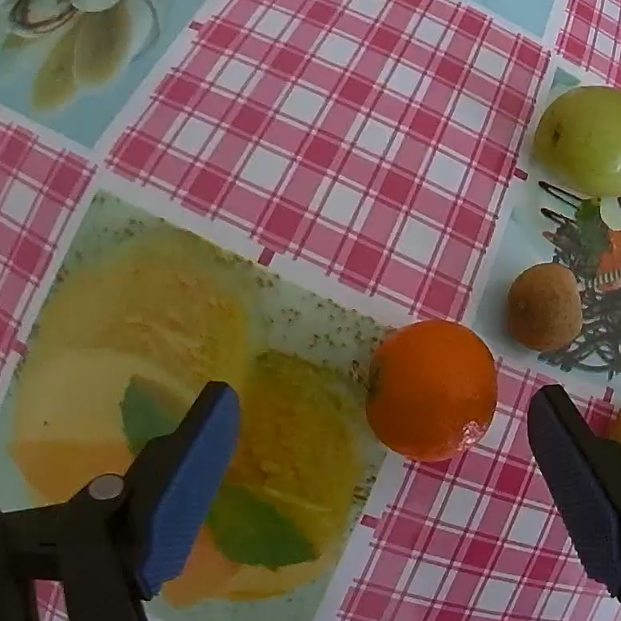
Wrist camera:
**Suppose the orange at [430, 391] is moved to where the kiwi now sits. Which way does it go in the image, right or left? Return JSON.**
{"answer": "right"}

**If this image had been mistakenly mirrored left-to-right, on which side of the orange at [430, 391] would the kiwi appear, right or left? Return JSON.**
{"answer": "left"}

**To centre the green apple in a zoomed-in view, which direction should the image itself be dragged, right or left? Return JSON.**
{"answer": "left"}

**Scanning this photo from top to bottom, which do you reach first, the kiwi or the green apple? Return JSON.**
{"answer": "the green apple"}

